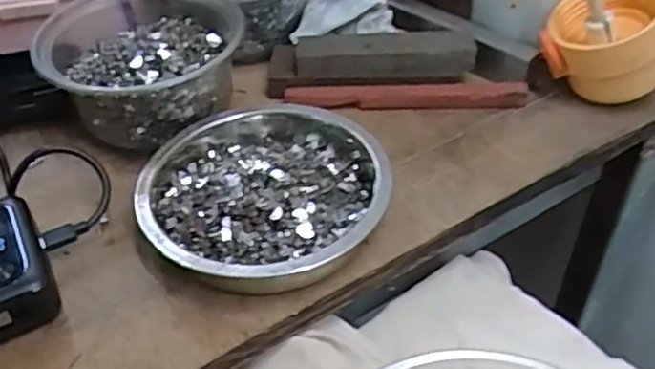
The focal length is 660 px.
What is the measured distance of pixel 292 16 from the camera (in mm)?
441

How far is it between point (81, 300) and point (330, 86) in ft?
0.632

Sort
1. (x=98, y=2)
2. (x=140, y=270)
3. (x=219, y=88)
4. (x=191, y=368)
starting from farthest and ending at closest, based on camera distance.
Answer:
(x=98, y=2), (x=219, y=88), (x=140, y=270), (x=191, y=368)

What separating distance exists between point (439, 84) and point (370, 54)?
4.7 cm

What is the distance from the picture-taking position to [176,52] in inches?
14.87

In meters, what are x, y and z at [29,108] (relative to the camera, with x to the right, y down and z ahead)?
(-0.184, -0.047, 0.410)

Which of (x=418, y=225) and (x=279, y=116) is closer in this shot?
(x=418, y=225)

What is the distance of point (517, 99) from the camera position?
0.405m

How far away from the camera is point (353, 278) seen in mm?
317

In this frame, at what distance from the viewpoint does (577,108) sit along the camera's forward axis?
0.402 m

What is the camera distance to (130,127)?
0.366 meters

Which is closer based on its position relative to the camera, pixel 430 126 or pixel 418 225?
pixel 418 225

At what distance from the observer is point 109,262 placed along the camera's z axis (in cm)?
33.4

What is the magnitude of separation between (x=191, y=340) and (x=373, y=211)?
10.1cm

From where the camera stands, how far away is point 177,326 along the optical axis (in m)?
0.299

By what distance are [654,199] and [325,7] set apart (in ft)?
0.872

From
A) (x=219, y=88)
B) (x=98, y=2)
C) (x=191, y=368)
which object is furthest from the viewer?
(x=98, y=2)

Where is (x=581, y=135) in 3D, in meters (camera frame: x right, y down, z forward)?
(0.147, -0.029, 0.385)

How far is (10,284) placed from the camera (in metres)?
0.291

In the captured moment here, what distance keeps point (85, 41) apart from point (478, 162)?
26.2cm

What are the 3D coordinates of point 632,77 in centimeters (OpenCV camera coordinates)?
(17.3, -6.1, 37.8)

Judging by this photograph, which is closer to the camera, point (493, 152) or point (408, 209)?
point (408, 209)

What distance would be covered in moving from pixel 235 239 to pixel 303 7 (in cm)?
20.1
